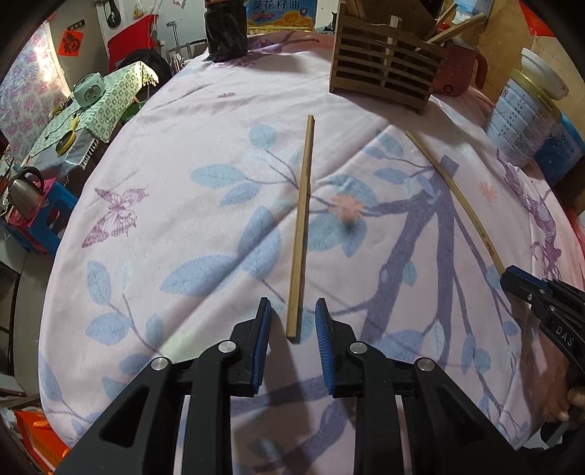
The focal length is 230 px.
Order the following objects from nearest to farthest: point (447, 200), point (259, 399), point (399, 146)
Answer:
point (259, 399) → point (447, 200) → point (399, 146)

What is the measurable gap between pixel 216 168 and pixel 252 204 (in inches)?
2.01

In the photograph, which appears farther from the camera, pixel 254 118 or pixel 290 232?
pixel 254 118

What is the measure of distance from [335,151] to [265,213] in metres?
0.09

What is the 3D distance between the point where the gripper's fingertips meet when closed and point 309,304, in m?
0.01

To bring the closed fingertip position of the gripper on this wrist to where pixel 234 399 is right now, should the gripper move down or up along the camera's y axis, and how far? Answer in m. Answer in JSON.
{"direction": "down", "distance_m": 0.051}

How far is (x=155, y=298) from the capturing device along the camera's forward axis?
0.409 feet

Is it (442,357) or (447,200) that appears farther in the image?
(447,200)

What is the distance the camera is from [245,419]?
9.8 cm

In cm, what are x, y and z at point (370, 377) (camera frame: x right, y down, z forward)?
(2.5, 4.3, 6.3)

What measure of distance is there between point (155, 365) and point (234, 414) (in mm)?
64

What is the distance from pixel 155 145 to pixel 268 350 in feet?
0.73

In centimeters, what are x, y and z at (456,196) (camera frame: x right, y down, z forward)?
(16.5, -5.3, 18.0)

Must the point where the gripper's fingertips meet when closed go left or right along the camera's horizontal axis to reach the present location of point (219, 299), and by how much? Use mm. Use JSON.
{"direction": "left", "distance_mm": 45}

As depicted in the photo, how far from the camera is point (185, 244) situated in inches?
5.61

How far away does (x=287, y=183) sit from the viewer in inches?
6.67

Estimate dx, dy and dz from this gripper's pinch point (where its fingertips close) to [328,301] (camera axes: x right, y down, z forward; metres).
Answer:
(0.021, -0.003, 0.002)

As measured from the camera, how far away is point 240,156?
7.10 inches

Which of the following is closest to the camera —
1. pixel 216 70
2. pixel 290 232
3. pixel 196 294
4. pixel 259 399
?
pixel 259 399

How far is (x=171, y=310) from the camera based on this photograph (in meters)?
0.12

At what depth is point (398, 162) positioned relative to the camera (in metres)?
0.19

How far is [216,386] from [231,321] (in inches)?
2.62

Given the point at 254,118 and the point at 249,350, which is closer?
the point at 249,350

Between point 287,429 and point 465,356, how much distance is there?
0.13 metres

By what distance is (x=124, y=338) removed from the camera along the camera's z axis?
11.0cm

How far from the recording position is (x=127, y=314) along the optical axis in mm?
117

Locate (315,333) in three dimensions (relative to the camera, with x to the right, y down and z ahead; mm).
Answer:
(12, 49, 124)
